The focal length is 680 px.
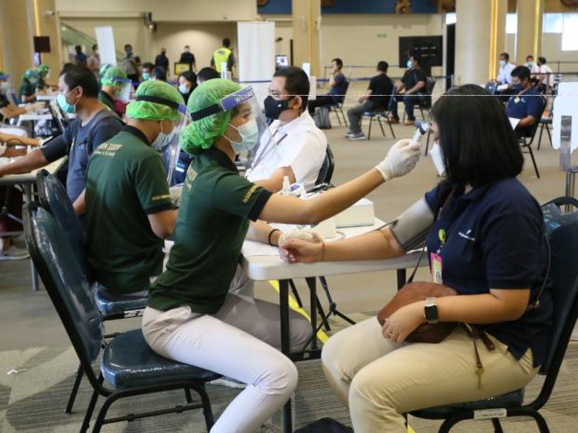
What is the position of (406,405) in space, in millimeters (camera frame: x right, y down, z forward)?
(297, 477, 1694)

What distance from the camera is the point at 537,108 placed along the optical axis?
7.62m

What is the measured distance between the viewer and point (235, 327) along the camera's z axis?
6.94 feet

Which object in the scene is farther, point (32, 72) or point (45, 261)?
point (32, 72)

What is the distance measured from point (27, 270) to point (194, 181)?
126 inches

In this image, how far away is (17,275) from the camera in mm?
4730

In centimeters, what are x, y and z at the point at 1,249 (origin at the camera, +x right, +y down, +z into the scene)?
(-218, 25, 522)

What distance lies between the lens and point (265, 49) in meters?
6.32

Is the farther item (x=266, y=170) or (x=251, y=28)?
(x=251, y=28)

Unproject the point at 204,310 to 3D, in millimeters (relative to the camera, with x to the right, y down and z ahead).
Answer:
(-260, 287, 2091)

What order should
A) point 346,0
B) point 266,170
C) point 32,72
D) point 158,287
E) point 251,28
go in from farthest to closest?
point 346,0, point 32,72, point 251,28, point 266,170, point 158,287

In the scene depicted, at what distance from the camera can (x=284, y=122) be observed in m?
3.67

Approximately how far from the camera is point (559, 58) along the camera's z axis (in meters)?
26.1

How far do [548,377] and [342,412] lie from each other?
1.06 metres

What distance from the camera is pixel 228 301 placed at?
2.21 m

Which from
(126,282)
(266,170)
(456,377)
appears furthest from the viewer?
(266,170)

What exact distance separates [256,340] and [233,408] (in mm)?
206

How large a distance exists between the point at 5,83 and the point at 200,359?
915 centimetres

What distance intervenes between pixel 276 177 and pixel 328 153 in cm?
51

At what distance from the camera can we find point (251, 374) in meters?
1.90

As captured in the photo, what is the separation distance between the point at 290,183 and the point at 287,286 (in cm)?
142

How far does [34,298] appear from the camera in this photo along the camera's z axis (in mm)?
4220

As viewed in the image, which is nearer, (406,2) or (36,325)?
(36,325)
